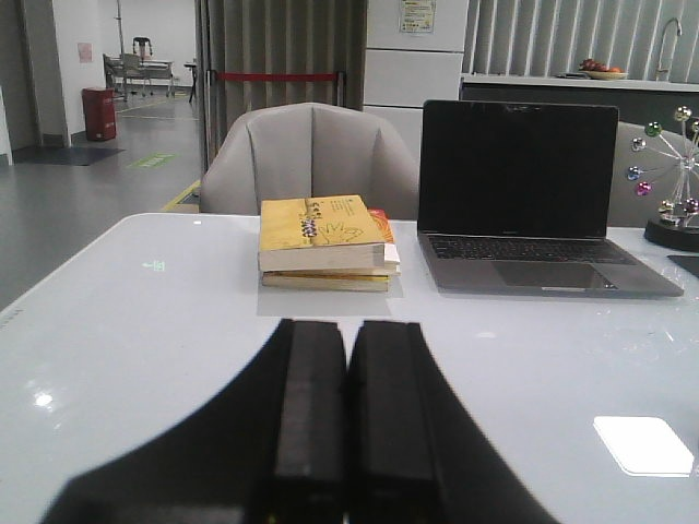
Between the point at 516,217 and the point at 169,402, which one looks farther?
the point at 516,217

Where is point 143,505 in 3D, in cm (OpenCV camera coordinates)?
(-2.3, 3.0, 6.1)

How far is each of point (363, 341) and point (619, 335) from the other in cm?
54.3

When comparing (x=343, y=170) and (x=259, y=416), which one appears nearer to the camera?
(x=259, y=416)

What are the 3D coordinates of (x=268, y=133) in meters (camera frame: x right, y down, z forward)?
(-0.178, -0.226, 1.162)

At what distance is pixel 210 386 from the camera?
0.453 m

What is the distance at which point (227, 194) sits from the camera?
1084 mm

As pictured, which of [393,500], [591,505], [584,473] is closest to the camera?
[393,500]

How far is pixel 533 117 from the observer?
81.5 cm

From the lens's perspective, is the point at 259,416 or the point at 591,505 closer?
the point at 259,416

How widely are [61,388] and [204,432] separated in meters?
0.438

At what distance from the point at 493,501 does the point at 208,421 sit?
0.041 meters

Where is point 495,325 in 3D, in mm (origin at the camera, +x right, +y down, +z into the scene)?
(155, 95, 576)

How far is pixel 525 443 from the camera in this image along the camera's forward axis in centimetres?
40.0

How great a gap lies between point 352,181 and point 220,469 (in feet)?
3.752

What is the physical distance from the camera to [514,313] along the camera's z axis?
1.980 feet

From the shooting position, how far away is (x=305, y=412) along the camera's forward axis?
0.086 m

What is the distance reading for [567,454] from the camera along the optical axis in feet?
1.283

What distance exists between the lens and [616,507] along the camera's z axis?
1.136 feet

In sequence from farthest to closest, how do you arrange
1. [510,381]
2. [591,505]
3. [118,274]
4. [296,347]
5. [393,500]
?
[118,274]
[510,381]
[591,505]
[296,347]
[393,500]

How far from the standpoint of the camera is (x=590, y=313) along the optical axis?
61.0 centimetres

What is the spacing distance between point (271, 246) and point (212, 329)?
115 millimetres

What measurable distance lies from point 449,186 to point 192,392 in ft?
1.715
